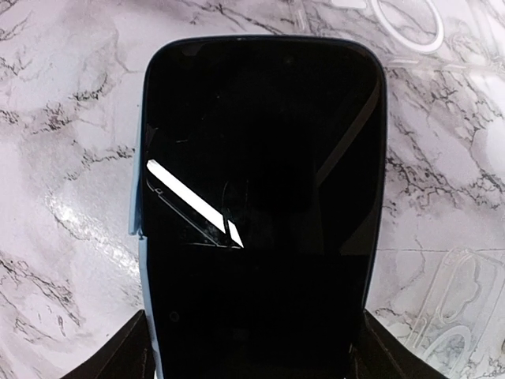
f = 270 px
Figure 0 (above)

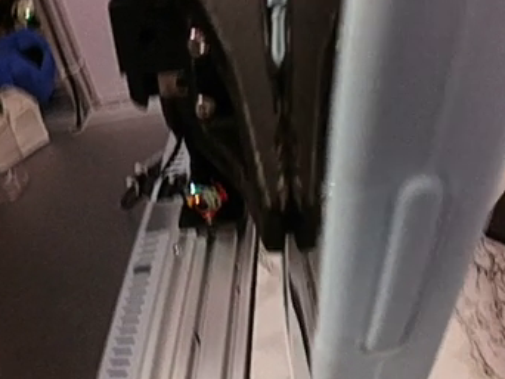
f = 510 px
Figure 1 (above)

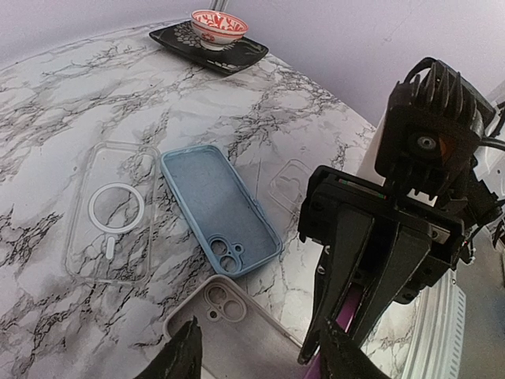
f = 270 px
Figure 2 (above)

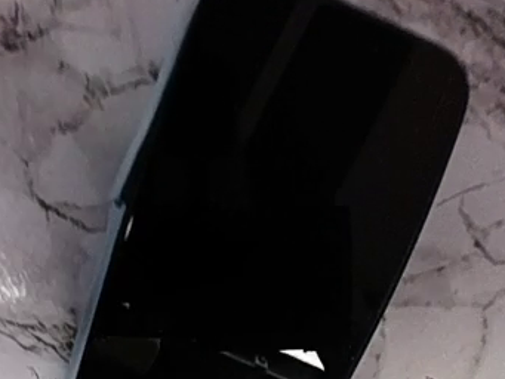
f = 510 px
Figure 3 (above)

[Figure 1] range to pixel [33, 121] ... 70.5 cm
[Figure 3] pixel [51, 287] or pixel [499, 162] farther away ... Pixel [499, 162]
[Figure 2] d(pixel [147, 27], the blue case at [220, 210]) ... 46.4 cm
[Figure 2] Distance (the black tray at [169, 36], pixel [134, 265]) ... 43.5 cm
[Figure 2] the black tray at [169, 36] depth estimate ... 43.3 cm
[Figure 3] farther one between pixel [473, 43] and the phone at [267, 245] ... Pixel [473, 43]
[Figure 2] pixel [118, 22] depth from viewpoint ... 43.3 cm
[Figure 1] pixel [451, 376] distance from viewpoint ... 33.0 cm
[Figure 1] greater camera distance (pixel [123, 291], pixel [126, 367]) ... Pixel [123, 291]
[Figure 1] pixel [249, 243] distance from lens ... 48.1 cm
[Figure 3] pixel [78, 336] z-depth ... 13.4 cm
